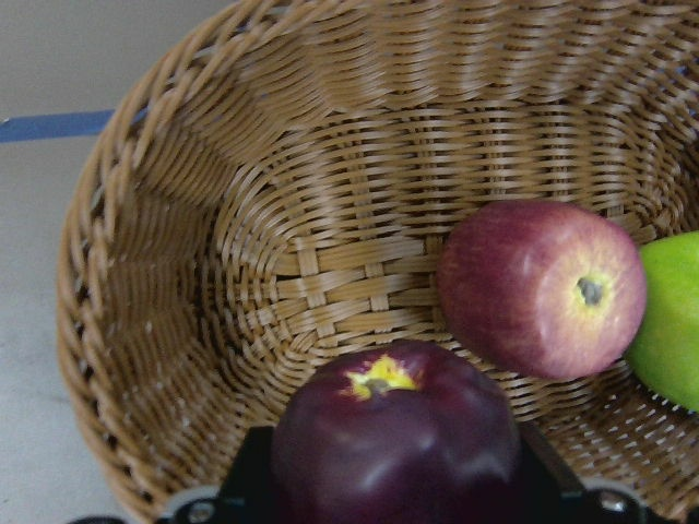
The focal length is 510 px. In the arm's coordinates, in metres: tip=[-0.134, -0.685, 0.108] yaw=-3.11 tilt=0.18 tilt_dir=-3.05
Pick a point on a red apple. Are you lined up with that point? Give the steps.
Red apple: at (541, 286)
Where the gripper would land: (389, 444)
Gap right in the image: about 0.061 m
Gap up in the image: about 0.045 m
Image right, in the arm's axes = (cos(yaw), sin(yaw)) = (cos(-3.11), sin(-3.11)) = (-1.000, -0.032)
Image up, in the arm's axes = (-sin(yaw), cos(yaw)) = (0.032, -1.000)
Move = gap right * image right + gap up * image up = 0.061 * (-1.000, -0.032) + 0.045 * (0.032, -1.000) = (-0.060, -0.047) m
Target = tip + move = (-0.134, -0.685) + (-0.060, -0.047) = (-0.194, -0.732) m
Length of the move = sqrt((-0.060)^2 + (-0.047)^2) = 0.076 m
Lined up (within 0.02 m)? 0.076 >= 0.02, so no
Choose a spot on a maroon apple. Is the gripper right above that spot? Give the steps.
Maroon apple: at (393, 438)
Where the gripper would land: (389, 444)
Gap right in the image: about -0.006 m
Gap up in the image: about 0.017 m
Image right, in the arm's axes = (cos(yaw), sin(yaw)) = (cos(-3.11), sin(-3.11)) = (-1.000, -0.032)
Image up, in the arm's axes = (-sin(yaw), cos(yaw)) = (0.032, -1.000)
Move = gap right * image right + gap up * image up = -0.006 * (-1.000, -0.032) + 0.017 * (0.032, -1.000) = (0.007, -0.017) m
Target = tip + move = (-0.134, -0.685) + (0.007, -0.017) = (-0.127, -0.702) m
Length of the move = sqrt(0.007^2 + (-0.017)^2) = 0.018 m
Lined up (within 0.02 m)? 0.018 < 0.02, so yes
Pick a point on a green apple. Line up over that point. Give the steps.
Green apple: at (672, 321)
Where the gripper would land: (389, 444)
Gap right in the image: about 0.132 m
Gap up in the image: about 0.025 m
Image right, in the arm's axes = (cos(yaw), sin(yaw)) = (cos(-3.11), sin(-3.11)) = (-1.000, -0.032)
Image up, in the arm's axes = (-sin(yaw), cos(yaw)) = (0.032, -1.000)
Move = gap right * image right + gap up * image up = 0.132 * (-1.000, -0.032) + 0.025 * (0.032, -1.000) = (-0.131, -0.029) m
Target = tip + move = (-0.134, -0.685) + (-0.131, -0.029) = (-0.265, -0.714) m
Length of the move = sqrt((-0.131)^2 + (-0.029)^2) = 0.134 m
Already lined up (within 0.02 m)? 0.134 >= 0.02, so no
